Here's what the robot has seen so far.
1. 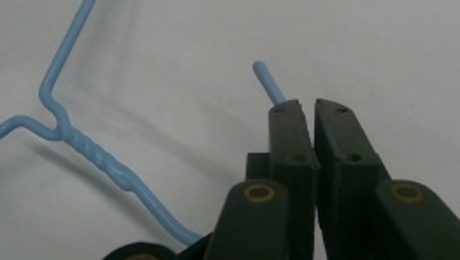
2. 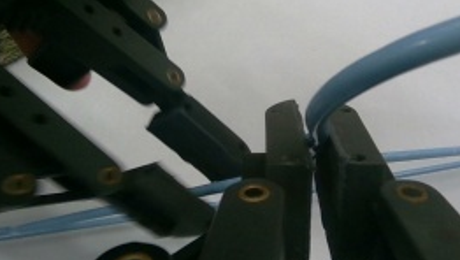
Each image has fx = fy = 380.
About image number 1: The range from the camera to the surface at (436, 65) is 7 inches.
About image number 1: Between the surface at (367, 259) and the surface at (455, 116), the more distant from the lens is the surface at (455, 116).
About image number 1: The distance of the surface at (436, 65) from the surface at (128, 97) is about 5 inches.
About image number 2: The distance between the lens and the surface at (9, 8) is 5 inches.
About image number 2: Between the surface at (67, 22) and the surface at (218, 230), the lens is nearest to the surface at (218, 230).
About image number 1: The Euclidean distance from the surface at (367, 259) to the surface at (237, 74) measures 4 inches.
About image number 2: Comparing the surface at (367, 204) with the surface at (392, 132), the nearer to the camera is the surface at (367, 204).
